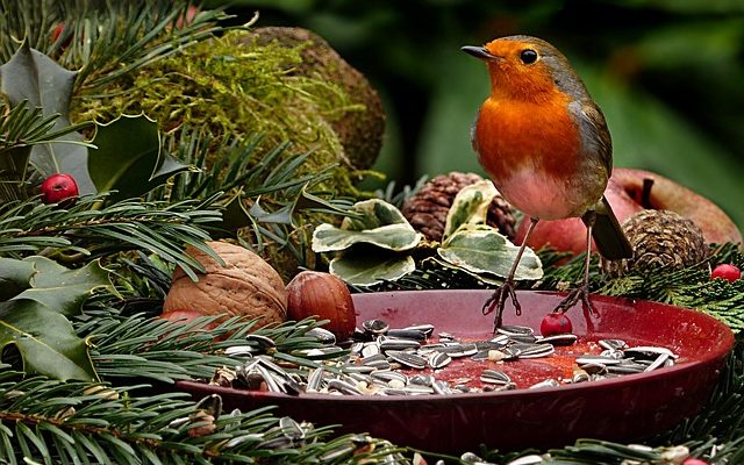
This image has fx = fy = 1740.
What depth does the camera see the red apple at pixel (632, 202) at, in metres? Somewhere near 0.723 m.
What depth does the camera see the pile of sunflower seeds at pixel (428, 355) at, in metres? Somewhere near 0.534 m.
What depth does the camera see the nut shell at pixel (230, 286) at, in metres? Somewhere near 0.530 m.
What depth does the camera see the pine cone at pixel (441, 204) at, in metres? Somewhere near 0.696 m.
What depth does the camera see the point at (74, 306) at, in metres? Somewhere near 0.485 m.
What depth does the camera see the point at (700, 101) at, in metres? Somewhere near 0.960 m.
